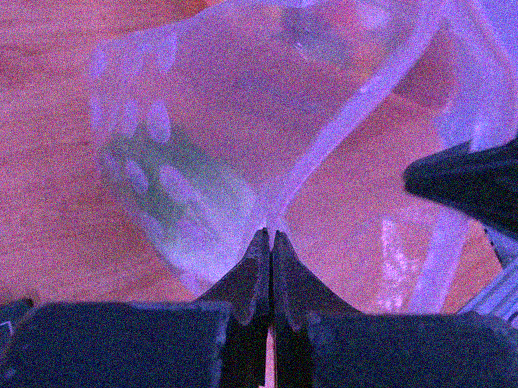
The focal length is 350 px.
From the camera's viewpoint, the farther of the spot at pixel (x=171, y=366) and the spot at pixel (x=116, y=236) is the spot at pixel (x=116, y=236).
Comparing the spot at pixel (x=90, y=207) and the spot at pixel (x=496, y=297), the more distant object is the spot at pixel (x=496, y=297).
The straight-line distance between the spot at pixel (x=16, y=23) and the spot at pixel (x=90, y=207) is 23.8 centimeters.
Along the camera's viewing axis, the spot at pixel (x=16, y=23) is 42.4 centimeters out.
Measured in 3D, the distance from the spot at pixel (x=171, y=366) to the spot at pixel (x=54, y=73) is 48.7 centimeters.
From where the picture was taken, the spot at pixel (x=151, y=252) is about 41.5 centimeters away.
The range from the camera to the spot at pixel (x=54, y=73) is 42.6 centimeters.
